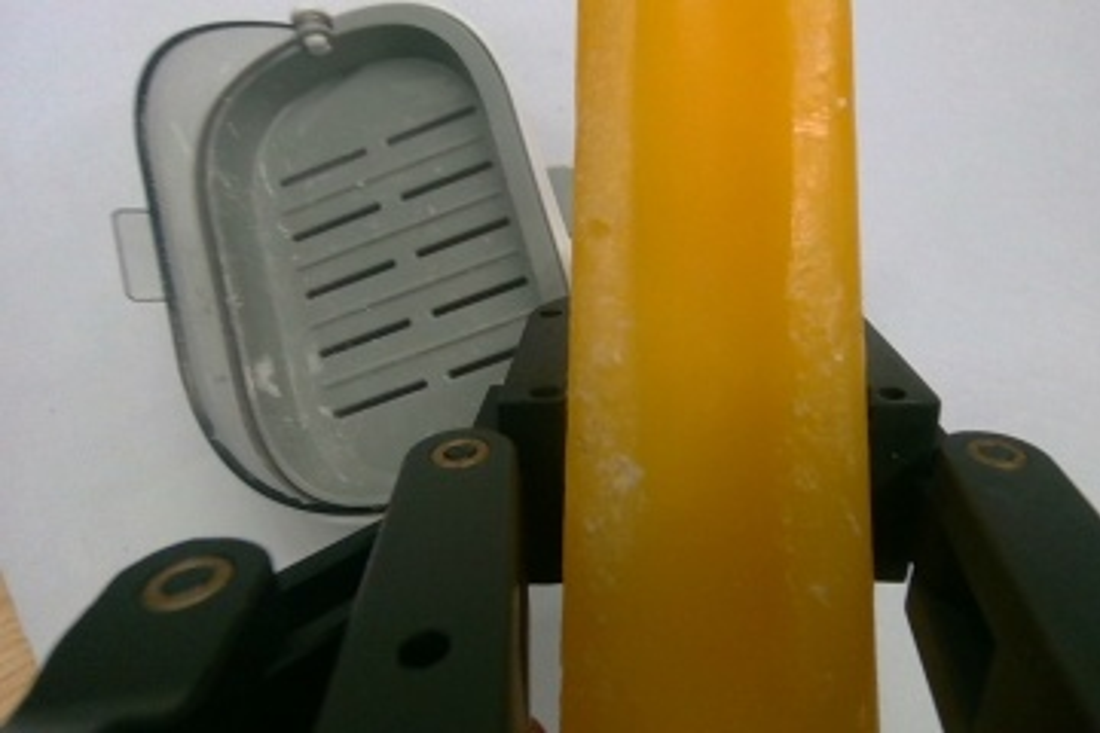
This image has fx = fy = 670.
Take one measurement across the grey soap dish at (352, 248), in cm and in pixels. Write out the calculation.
Real size ≈ 8.2 cm
Edges: (171, 316), (534, 163)
Size in pixels = √((534 - 171)² + (316 - 163)²) = 394 px
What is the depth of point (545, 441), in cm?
8.4
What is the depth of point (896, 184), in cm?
23.5
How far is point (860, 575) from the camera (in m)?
0.07
